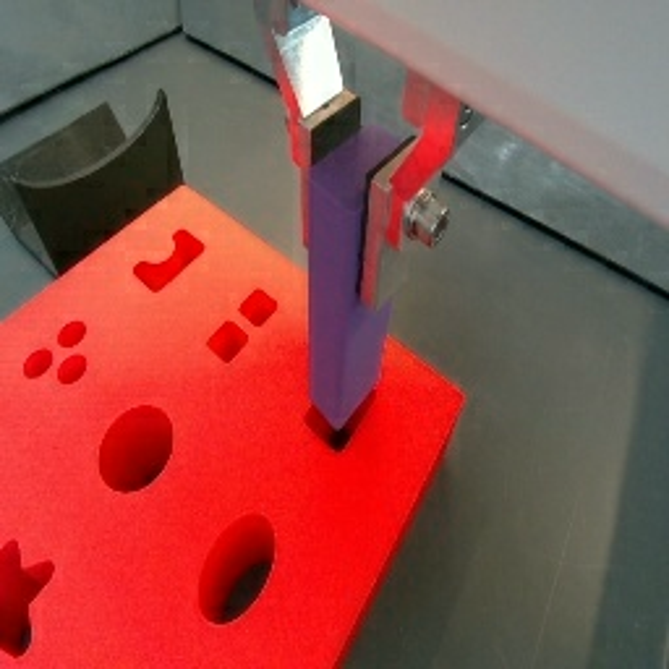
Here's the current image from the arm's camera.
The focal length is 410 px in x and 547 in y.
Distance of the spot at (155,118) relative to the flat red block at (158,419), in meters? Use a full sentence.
The vector from the flat red block at (158,419) to the spot at (155,118) has a length of 0.197 meters.
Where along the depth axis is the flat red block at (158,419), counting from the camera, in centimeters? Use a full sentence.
Relative to the camera, the flat red block at (158,419) sits at a depth of 21.2 centimeters.
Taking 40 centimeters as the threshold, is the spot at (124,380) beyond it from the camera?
no
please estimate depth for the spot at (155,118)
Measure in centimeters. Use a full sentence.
The depth of the spot at (155,118) is 31.7 centimeters.
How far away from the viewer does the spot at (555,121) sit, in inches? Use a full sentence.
The camera is separated from the spot at (555,121) by 2.5 inches.
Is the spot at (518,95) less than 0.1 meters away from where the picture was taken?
yes
